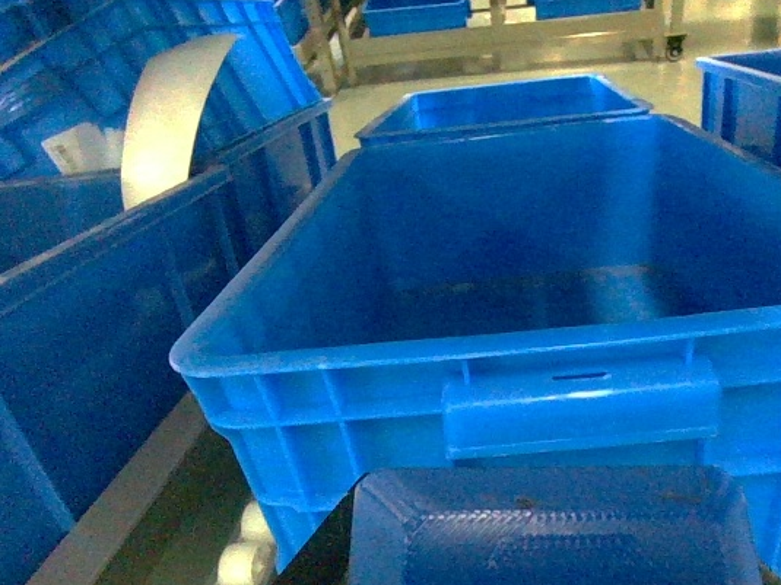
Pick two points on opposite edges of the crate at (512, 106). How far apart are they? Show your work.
True span ≈ 32.2 cm
Edges: (371, 123), (625, 93)
Span in the image = √((625 - 371)² + (123 - 93)²) = 256 px
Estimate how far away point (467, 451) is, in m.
0.222
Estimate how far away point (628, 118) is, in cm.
57.4
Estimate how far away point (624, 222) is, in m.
0.616
